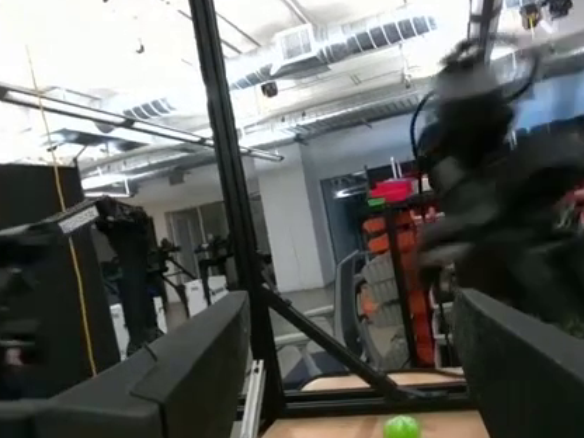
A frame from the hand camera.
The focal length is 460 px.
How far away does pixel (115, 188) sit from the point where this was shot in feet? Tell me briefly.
About 16.6 ft from the camera.

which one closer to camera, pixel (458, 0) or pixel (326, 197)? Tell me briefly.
Closer: pixel (458, 0)

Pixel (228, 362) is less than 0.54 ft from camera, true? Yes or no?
yes

